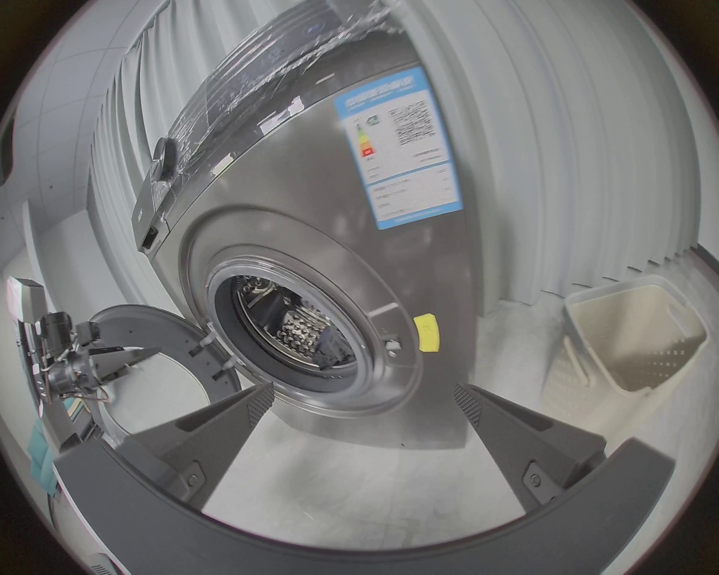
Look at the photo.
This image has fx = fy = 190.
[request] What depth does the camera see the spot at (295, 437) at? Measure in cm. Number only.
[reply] 59.3
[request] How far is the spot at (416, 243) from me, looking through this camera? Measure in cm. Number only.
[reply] 15.9
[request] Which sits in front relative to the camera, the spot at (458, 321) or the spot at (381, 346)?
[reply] spot at (458, 321)
